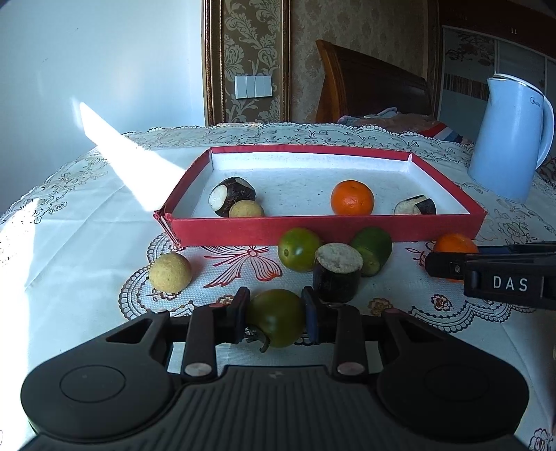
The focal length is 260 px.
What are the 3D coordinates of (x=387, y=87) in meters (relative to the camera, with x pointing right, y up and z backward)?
(0.773, 0.976, -1.458)

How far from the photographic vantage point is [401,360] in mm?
57

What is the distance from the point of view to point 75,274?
0.587ft

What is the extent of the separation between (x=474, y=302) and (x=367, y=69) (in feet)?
5.088

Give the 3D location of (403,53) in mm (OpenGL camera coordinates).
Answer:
(1094, 1506, -1628)

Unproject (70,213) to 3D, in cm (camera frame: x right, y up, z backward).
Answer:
(-27.0, 2.3, -26.6)

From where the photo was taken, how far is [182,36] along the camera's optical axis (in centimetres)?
65.9

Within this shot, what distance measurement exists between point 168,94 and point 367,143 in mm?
668

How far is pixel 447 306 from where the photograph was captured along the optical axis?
0.526 feet

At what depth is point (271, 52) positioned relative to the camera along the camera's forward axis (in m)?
0.873

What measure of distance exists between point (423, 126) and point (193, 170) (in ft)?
5.364

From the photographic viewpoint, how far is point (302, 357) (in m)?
0.135

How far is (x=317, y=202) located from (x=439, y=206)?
0.165m

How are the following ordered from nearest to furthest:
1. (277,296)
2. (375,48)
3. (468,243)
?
(277,296)
(468,243)
(375,48)

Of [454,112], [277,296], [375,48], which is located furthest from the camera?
[454,112]

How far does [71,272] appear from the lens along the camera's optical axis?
18.1 cm

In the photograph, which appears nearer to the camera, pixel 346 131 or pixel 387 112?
pixel 346 131

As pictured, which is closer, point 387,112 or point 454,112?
point 387,112

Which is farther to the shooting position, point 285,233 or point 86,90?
point 86,90

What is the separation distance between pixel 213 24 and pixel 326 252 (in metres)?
0.900

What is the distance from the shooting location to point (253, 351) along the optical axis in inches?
5.46

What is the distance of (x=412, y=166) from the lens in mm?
359

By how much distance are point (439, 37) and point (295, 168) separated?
3437 mm
